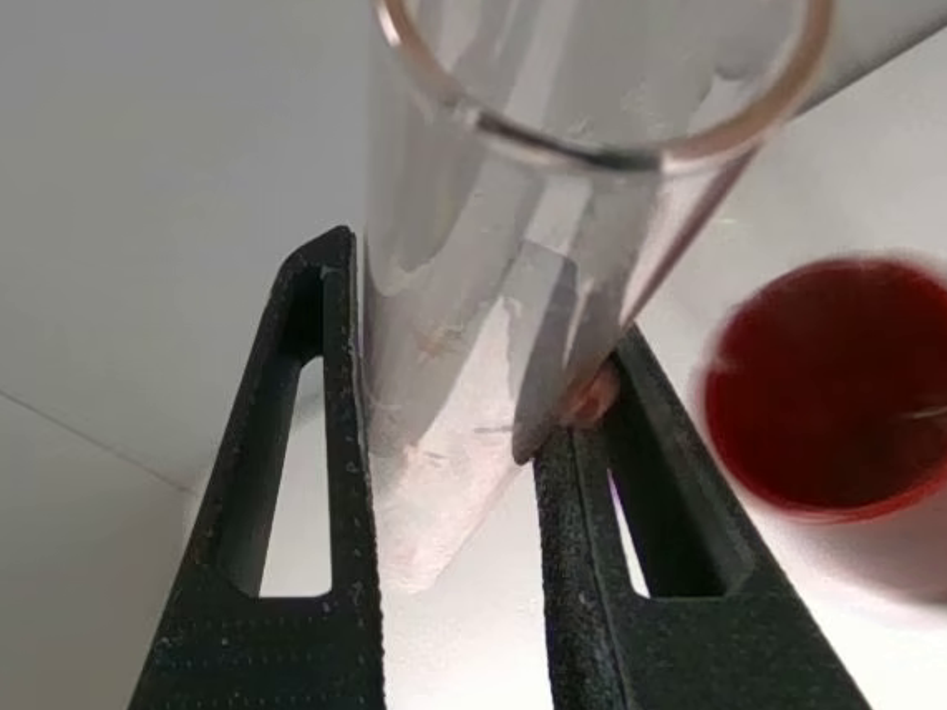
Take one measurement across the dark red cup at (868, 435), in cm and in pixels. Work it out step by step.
True span ≈ 11.2 cm
Edges: (797, 269), (938, 599)
Span in the image = √((938 − 797)² + (599 − 269)²) = 359 px
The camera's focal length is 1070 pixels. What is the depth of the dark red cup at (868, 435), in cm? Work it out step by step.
Distance from the camera = focal length × true span / span in the image = 1070 × 11.2 / 359 = 33.4 cm
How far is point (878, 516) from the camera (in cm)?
27.9
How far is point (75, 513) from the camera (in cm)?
64.5
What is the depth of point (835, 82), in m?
0.46
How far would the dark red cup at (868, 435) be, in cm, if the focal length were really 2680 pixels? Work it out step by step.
Distance from the camera = focal length × true span / span in the image = 2680 × 11.2 / 359 = 83.6 cm
